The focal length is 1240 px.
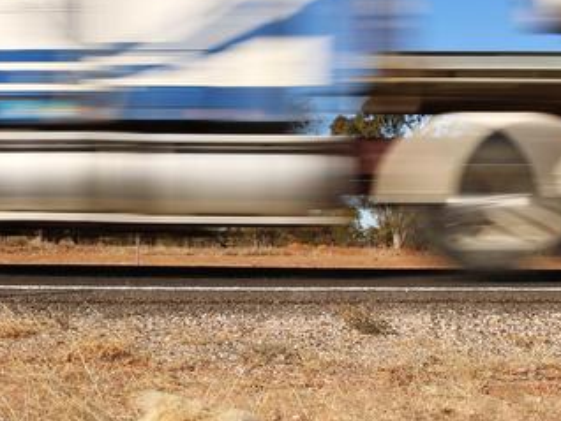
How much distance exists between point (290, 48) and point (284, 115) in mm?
582

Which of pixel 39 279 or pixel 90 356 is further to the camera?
pixel 39 279

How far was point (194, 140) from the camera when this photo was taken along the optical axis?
10.9m

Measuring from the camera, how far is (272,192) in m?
10.7

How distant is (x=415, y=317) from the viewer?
938 centimetres

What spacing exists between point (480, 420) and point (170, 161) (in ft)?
16.0

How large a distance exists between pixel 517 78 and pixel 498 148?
63cm

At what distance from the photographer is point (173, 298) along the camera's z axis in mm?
10093

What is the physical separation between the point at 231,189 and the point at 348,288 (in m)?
1.34

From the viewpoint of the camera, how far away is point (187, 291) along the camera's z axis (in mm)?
10481

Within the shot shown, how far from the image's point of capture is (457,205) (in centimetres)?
1073

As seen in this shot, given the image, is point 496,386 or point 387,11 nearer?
point 496,386

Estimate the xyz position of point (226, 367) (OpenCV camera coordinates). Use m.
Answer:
(-0.34, 1.00, 7.88)

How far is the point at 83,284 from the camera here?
11.2m

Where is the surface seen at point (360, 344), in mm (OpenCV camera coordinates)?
(564, 942, 8679)

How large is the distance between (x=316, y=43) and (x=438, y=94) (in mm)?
1161

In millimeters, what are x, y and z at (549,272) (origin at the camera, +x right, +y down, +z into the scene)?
(2633, 604, 12036)

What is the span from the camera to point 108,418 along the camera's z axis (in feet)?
19.5

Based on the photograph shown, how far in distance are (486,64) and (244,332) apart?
11.3 feet

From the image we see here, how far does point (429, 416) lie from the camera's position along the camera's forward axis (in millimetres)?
6699
